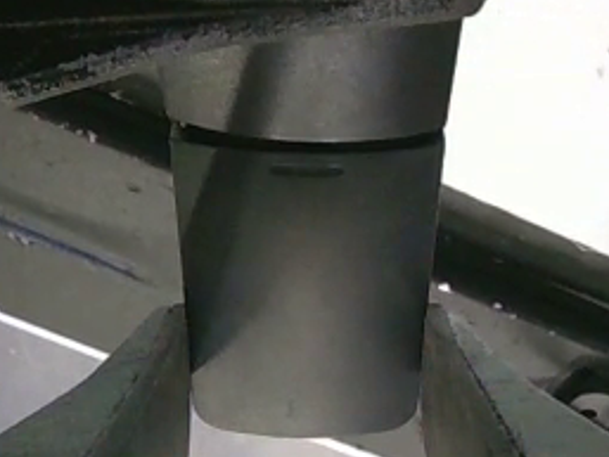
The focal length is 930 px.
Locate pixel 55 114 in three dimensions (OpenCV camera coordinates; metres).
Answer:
(-0.083, -0.038, 0.310)

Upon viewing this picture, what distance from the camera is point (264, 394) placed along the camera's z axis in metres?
0.146

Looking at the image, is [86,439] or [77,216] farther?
[77,216]

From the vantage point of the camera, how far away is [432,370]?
12.9 cm

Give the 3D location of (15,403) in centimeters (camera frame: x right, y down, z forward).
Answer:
(-14.1, 8.6, 45.6)

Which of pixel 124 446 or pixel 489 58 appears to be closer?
pixel 124 446

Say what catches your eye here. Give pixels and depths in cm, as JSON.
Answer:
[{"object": "silver battery", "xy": [306, 230], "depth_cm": 13.1}]

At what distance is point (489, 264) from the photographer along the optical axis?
330 mm

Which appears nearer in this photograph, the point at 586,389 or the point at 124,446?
the point at 124,446

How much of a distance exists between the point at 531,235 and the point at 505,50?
0.078m

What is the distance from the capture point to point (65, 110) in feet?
1.020

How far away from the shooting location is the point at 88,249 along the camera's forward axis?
0.353 m

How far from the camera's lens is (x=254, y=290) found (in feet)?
0.449

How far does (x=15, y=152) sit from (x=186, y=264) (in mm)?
202

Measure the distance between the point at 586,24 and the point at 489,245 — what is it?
96 mm

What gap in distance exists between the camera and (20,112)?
0.310 meters

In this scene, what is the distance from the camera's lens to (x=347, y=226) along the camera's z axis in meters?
0.132

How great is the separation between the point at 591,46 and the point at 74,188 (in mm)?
182
